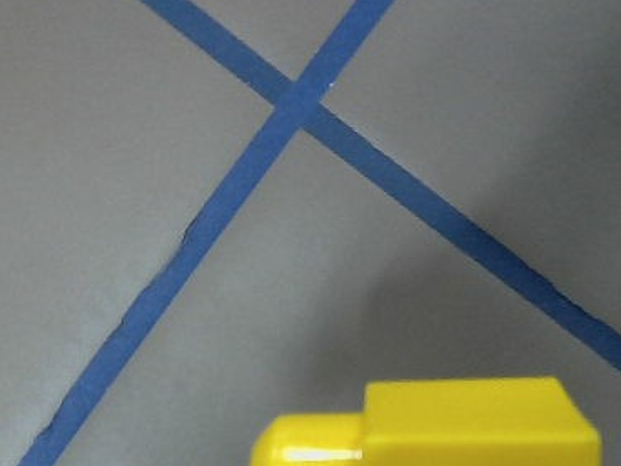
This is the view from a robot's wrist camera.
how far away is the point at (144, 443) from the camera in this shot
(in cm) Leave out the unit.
26.8
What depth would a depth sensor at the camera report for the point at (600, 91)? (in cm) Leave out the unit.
25.7
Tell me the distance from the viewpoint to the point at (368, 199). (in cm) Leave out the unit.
26.2
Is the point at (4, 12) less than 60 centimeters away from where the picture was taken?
yes
